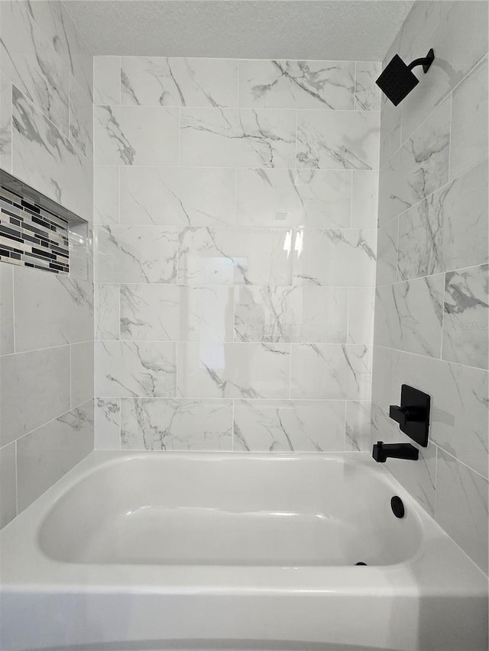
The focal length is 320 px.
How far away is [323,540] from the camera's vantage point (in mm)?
1455

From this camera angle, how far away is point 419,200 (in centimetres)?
119

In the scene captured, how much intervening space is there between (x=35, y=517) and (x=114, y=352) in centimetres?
72

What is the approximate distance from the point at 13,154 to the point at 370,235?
1.47 m

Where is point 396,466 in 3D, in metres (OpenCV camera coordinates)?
(0.65, 0.60, 1.36)

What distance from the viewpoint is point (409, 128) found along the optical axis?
4.16 ft

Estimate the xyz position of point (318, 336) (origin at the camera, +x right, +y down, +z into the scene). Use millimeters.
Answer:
(367, 57, 1590)

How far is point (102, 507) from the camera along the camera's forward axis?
56.7 inches

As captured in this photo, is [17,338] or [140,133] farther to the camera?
[140,133]

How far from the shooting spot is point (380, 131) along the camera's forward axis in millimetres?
1547

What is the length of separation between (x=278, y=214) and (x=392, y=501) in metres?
1.34

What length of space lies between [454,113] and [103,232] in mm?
1464

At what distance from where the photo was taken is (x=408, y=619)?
2.65 feet

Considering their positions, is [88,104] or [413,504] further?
[88,104]

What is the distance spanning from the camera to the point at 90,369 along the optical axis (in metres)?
1.55

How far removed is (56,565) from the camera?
88 centimetres

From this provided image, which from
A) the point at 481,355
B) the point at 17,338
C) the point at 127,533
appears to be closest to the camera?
the point at 481,355

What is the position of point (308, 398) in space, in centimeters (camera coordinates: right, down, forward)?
(32, 36, 160)

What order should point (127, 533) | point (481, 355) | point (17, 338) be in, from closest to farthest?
point (481, 355) < point (17, 338) < point (127, 533)

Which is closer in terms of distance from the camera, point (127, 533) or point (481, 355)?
point (481, 355)

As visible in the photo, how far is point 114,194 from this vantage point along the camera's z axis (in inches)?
61.1

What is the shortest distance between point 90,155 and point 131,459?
1469 millimetres

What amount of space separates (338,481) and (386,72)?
1722mm
